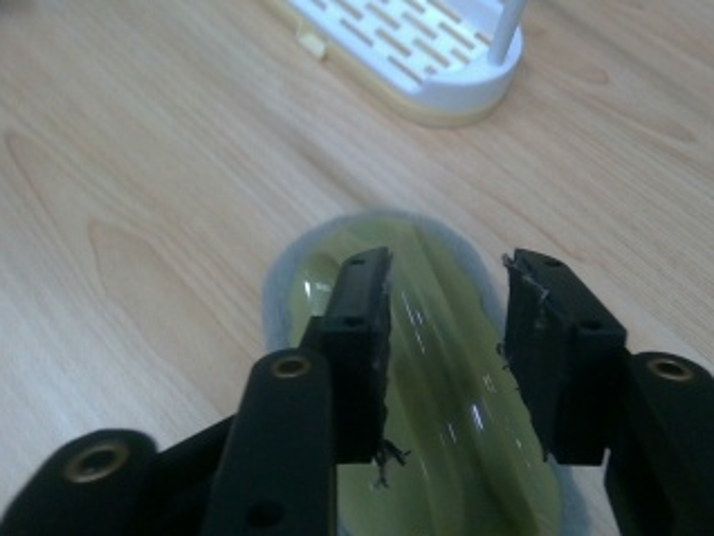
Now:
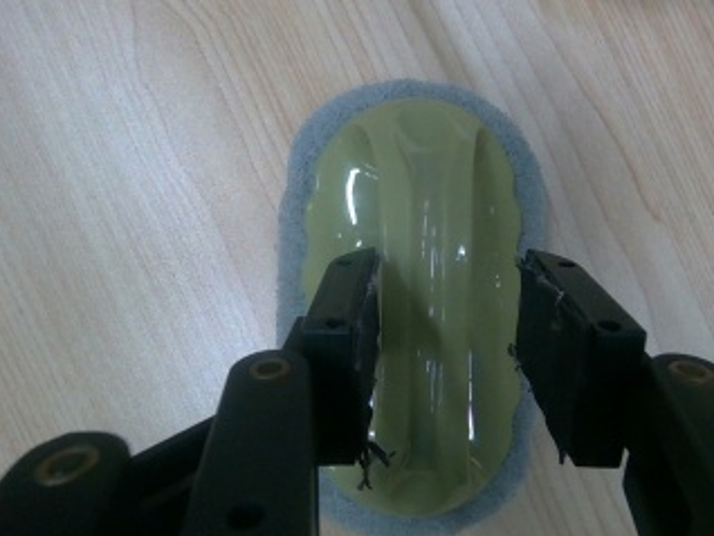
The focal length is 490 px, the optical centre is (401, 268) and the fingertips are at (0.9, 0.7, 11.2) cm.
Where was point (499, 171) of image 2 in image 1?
[442, 251]
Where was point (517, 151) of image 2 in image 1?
[449, 239]
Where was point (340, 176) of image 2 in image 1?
[311, 302]
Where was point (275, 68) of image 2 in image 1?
[227, 251]
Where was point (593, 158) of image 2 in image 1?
[509, 232]
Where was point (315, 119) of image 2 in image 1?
[275, 271]
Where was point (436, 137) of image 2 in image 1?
[383, 234]
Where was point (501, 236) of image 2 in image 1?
[465, 302]
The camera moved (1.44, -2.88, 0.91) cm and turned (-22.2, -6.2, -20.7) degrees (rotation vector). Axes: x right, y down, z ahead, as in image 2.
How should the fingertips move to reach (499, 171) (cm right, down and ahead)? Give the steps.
Same point in image 1: (442, 251)
Lens distortion: small
Without the rotation = (442, 251) rotated by (22.2, 6.2, 20.7) degrees = (542, 79)
Disparity in y = 79 - 171 = -92 px
Pixels from centre = 79 - 268 = -189 px
Depth = (focal length × move down - pixels from centre × move ahead) / disparity = (490 × (-2.88) - (-189) × 0.91) / (-92) = (-1411.2 - (-171.99)) / (-92) = -1239.21 / (-92) = 13.5 cm
Right of the camera = (x - centre x) × depth / focal length = (499 - 401) × 13.5 / 490 = 2.7 cm
Down from the camera = (y - centre y) × depth / focal length = (171 - 268) × 13.5 / 490 = -2.7 cm
Offset = (right, down, depth) - fingertips = (2.7, -2.7, 13.5) - (0.9, 0.7, 11.2) = (1.8, -3.4, 2.3) cm
Would the fingertips close on that exact spot? no
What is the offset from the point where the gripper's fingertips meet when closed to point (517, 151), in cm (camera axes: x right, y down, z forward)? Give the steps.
Same point in image 1: (449, 239)
Lens distortion: small
Without the rotation = (449, 239) rotated by (22.2, 6.2, 20.7) degrees = (555, 68)
Disparity in y = 68 - 151 = -83 px
Pixels from centre = 68 - 268 = -200 px
Depth = (focal length × move down - pixels from centre × move ahead) / disparity = (490 × (-2.88) - (-200) × 0.91) / (-83) = (-1411.2 - (-182)) / (-83) = -1229.2 / (-83) = 14.8 cm
Right of the camera = (x - centre x) × depth / focal length = (517 - 401) × 14.8 / 490 = 3.5 cm
Down from the camera = (y - centre y) × depth / focal length = (151 - 268) × 14.8 / 490 = -3.5 cm
Offset = (right, down, depth) - fingertips = (3.5, -3.5, 14.8) - (0.9, 0.7, 11.2) = (2.6, -4.2, 3.6) cm
Would the fingertips close on that exact spot? no
